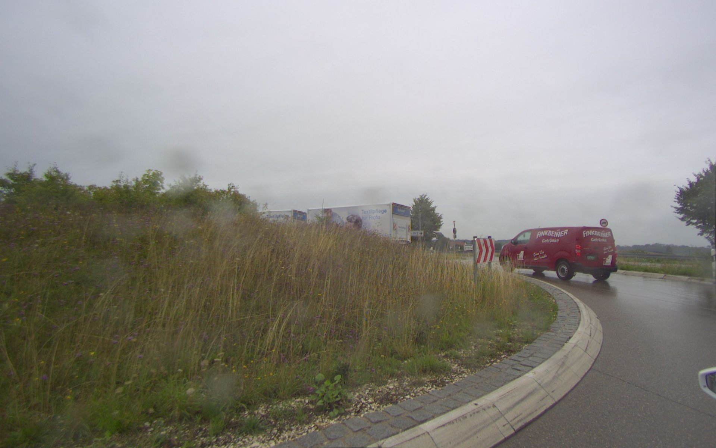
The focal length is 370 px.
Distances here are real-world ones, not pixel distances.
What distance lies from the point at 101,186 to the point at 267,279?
11501mm

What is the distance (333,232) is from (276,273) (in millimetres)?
3909

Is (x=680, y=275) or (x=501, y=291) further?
(x=680, y=275)

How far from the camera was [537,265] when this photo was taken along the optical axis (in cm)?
1460

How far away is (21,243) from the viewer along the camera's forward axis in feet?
18.6

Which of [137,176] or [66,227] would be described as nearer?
[66,227]

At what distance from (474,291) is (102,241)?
6216mm

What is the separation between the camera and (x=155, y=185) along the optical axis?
38.8ft

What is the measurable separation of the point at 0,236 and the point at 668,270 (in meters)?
21.2

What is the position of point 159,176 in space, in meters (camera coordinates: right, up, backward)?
(-6.65, 1.58, -12.11)

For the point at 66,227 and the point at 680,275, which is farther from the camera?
the point at 680,275

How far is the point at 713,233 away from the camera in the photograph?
21204 mm

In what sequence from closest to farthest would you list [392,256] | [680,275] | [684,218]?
[392,256] < [680,275] < [684,218]

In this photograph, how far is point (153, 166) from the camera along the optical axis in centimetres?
1186

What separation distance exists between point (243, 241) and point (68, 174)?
23.5 feet

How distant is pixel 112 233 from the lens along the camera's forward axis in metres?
6.43

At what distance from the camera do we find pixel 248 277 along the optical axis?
5.63 m

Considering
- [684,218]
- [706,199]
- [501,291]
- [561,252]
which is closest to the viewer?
[501,291]

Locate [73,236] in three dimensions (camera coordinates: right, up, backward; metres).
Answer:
(-4.65, -0.16, -5.93)

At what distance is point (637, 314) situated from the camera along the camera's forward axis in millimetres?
6983

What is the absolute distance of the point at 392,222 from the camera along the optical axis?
912 inches

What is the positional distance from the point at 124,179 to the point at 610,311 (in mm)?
12246

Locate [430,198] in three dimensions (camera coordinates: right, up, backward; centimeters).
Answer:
(777, 301, -4058)
